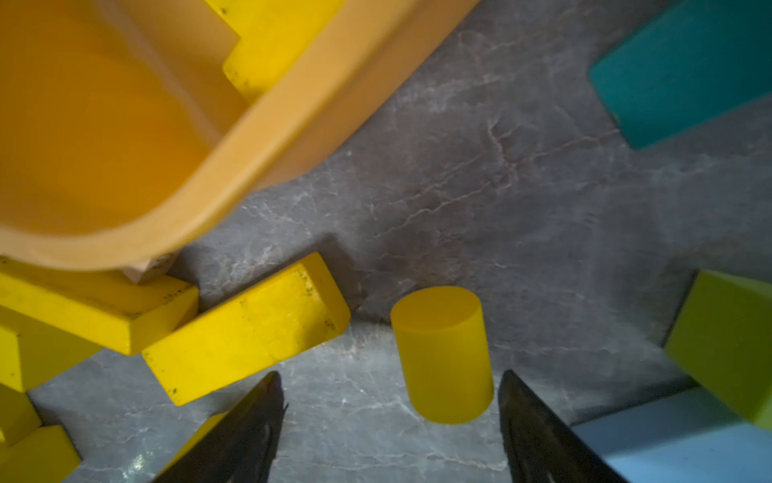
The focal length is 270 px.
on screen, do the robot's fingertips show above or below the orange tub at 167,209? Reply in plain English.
The robot's fingertips appear below the orange tub at 167,209 in the camera image.

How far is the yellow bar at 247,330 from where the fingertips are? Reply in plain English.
The yellow bar at 247,330 is located 0.06 meters from the end effector's fingertips.

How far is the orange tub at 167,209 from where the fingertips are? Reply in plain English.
The orange tub at 167,209 is located 0.08 meters from the end effector's fingertips.

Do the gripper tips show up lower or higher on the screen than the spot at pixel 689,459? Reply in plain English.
In the photo, the gripper tips appear higher than the spot at pixel 689,459.

